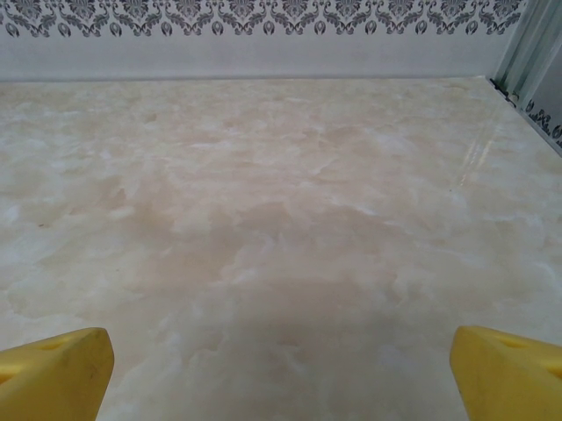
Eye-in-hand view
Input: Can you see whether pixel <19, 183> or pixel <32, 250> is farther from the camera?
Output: pixel <19, 183>
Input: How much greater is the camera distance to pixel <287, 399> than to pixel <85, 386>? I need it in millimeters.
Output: 79
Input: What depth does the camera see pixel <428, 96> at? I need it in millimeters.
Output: 370
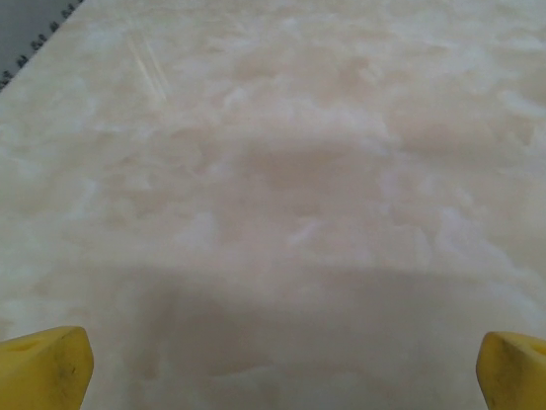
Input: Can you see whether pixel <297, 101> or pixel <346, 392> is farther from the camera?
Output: pixel <297, 101>
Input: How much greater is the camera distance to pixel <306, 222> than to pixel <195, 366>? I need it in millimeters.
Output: 31
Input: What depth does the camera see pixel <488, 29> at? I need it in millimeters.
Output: 242
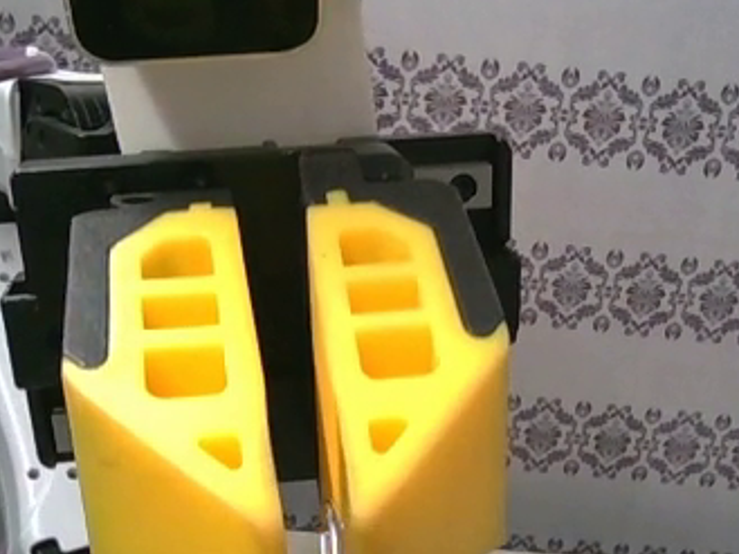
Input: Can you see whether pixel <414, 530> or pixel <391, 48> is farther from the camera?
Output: pixel <391, 48>
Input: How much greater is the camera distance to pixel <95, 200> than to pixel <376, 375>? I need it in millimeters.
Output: 36
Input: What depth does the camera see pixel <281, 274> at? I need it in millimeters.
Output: 167
